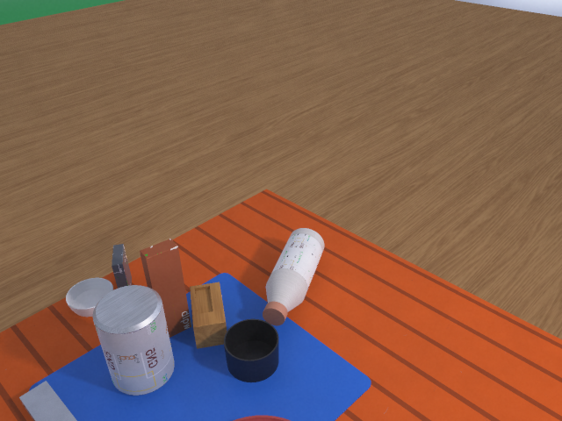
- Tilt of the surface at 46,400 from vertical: 90°
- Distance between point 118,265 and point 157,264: 5 inches
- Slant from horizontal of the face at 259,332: 89°
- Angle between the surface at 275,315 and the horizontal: 89°
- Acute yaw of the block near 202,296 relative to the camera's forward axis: 11°
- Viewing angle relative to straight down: 56°
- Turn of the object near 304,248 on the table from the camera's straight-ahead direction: 18°
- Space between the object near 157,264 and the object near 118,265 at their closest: 3 inches
